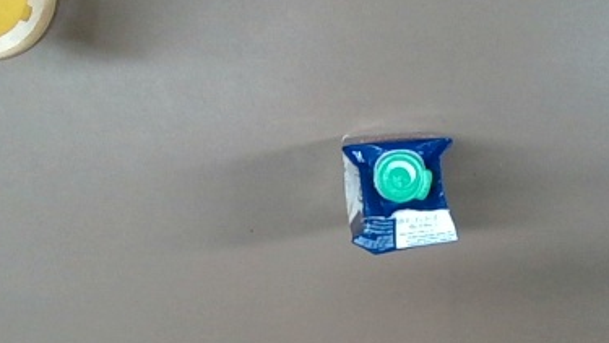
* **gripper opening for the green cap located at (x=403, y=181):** 3.6 centimeters
